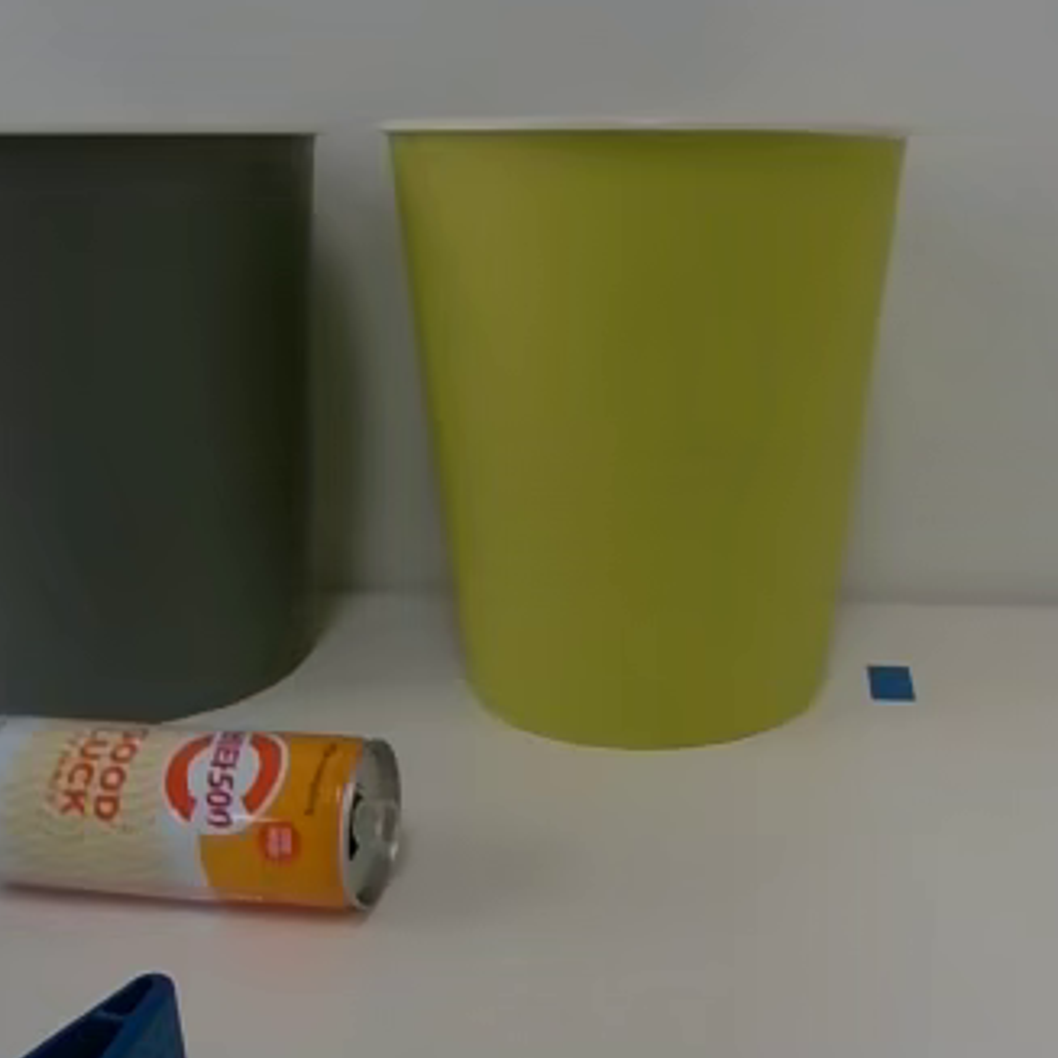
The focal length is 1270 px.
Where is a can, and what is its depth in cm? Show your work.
Pixel: (166, 813)
Endpoints: (163, 899), (173, 731)
Size in pixels = √((173 - 163)² + (899 - 731)²) = 168 px
Physical size ≈ 5.1 cm
Depth = focal length × physical size / size in pixels = 1270 × 5.1 / 168 = 38.6 cm
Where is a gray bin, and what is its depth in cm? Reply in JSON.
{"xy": [105, 406], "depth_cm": 46.4}
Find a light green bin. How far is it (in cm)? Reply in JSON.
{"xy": [658, 418], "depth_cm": 44.7}
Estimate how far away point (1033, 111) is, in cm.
57.1
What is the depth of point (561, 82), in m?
0.57
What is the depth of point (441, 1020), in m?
0.35
